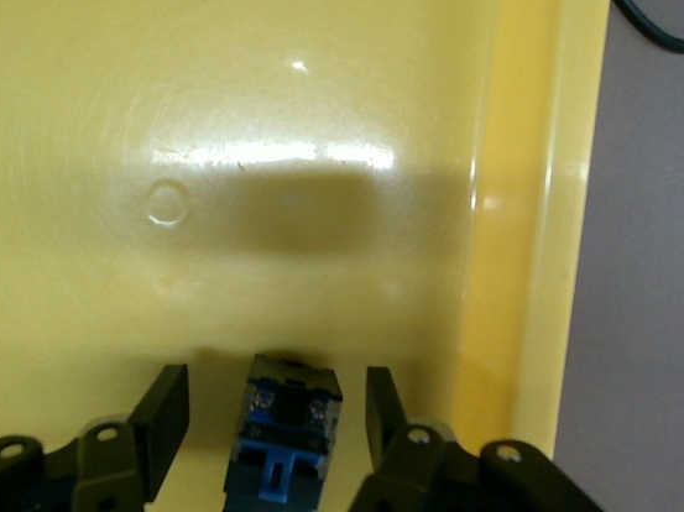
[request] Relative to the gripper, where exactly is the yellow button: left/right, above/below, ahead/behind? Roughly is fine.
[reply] Right 0.00 meters, down 0.00 meters and back 0.02 meters.
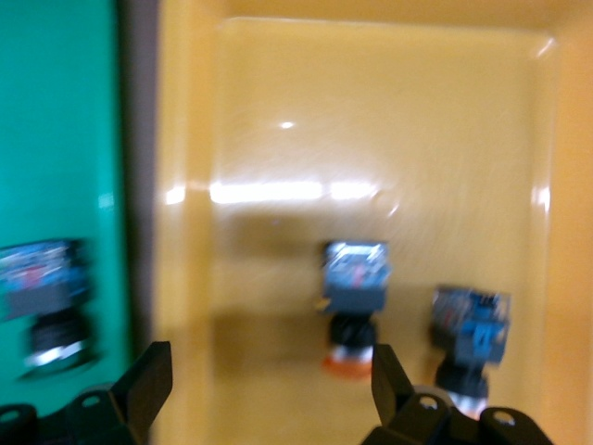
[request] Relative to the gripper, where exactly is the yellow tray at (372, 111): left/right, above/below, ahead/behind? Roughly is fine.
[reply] Right 0.06 meters, up 0.12 meters and forward 0.07 meters.
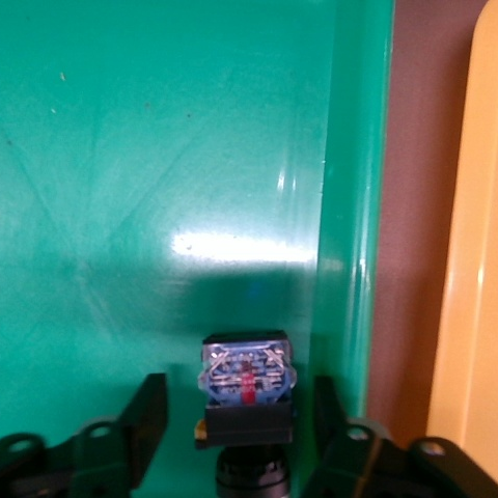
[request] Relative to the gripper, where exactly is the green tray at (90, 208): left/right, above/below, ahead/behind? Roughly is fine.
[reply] Left 0.07 meters, up 0.08 meters and forward 0.03 meters.
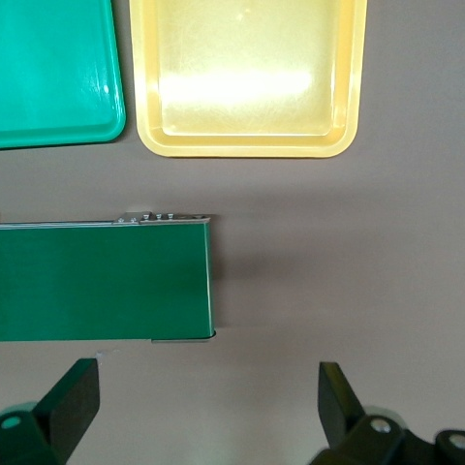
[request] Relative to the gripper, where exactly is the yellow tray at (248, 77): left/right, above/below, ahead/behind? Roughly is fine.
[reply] Right 0.03 meters, up 0.22 meters and forward 0.32 meters.
